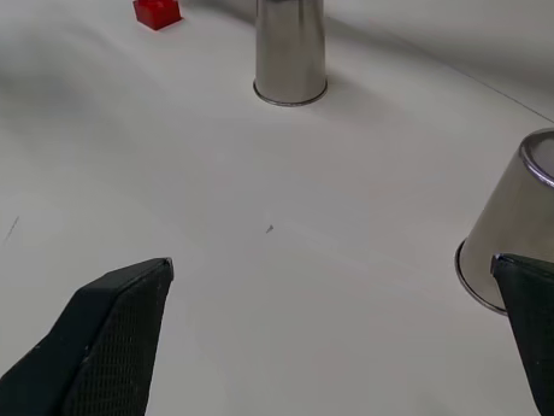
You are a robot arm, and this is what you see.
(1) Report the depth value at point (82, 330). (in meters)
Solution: The depth is 0.067 m.
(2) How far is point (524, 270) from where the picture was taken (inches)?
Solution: Somewhere near 3.5 in.
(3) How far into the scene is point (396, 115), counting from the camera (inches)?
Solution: It's roughly 13.6 in from the lens.
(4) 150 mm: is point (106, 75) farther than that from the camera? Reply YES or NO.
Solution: YES
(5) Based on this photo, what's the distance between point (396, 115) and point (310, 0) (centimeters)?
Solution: Somewhere around 10.0 cm.
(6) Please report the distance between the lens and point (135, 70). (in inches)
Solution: About 15.4 in from the camera.
